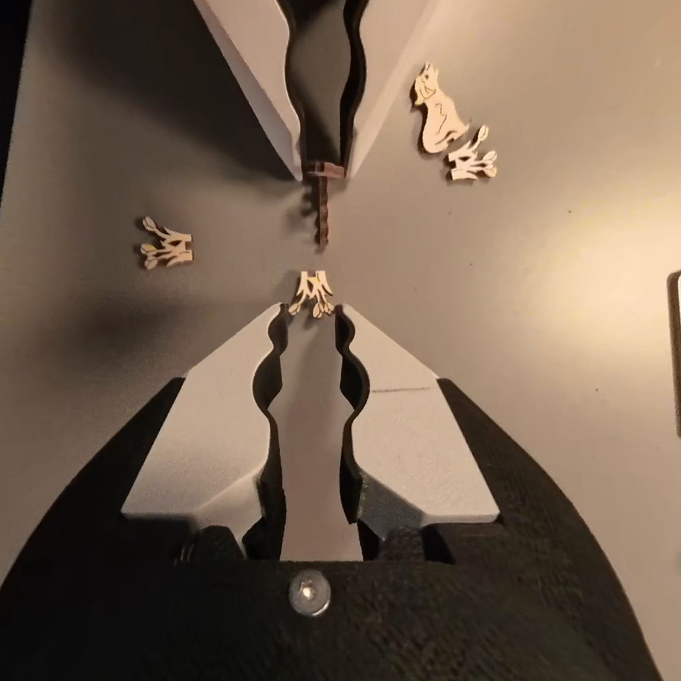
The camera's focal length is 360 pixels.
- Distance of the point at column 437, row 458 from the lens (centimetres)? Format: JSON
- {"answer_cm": 7.6}
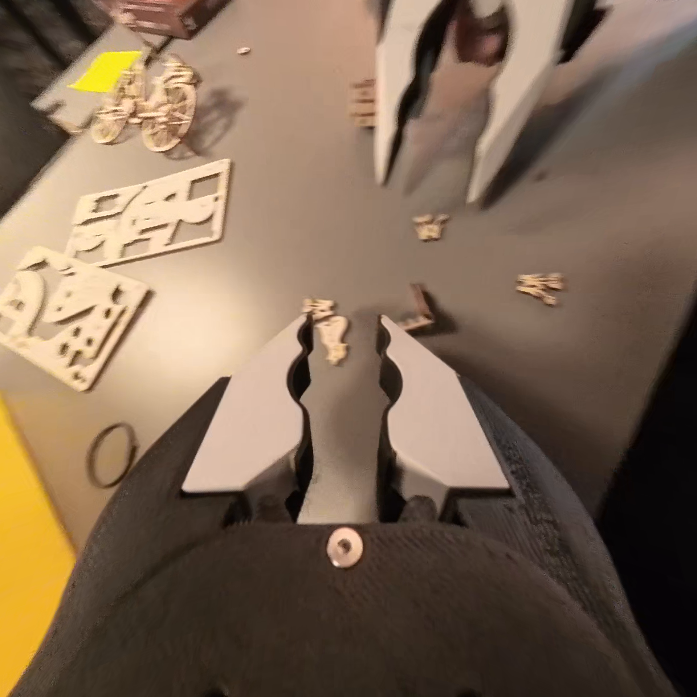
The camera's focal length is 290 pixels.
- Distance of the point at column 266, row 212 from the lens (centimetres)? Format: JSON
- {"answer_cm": 23.5}
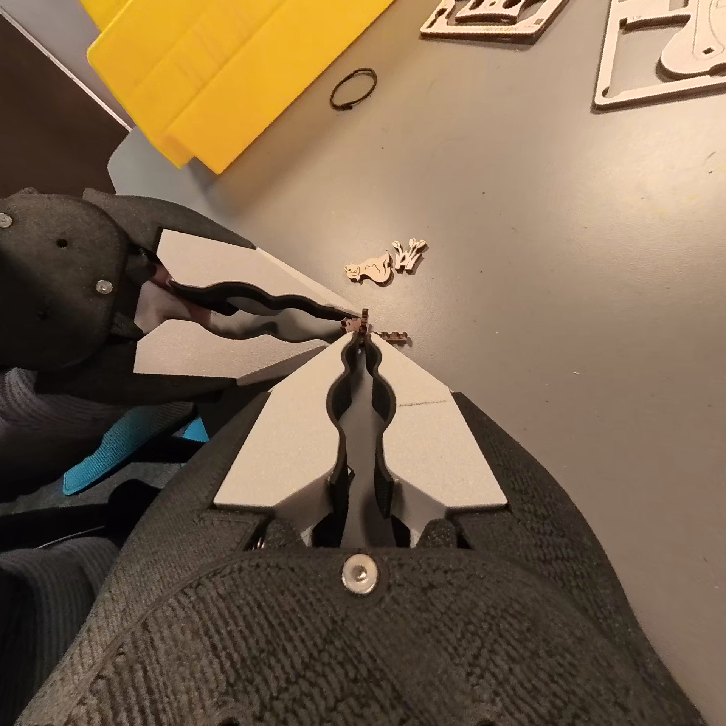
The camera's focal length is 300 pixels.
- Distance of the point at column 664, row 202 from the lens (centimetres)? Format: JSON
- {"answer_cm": 13.0}
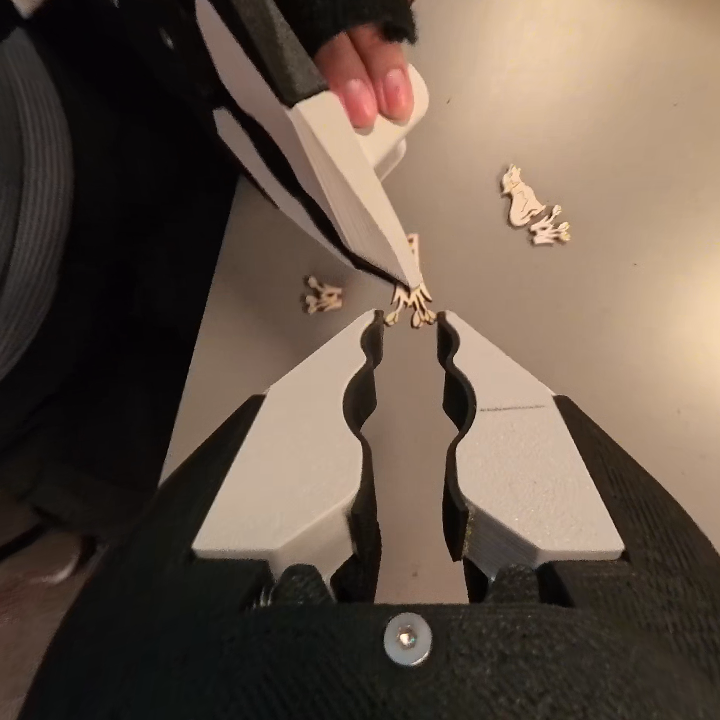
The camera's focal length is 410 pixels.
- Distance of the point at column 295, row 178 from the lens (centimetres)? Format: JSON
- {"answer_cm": 15.4}
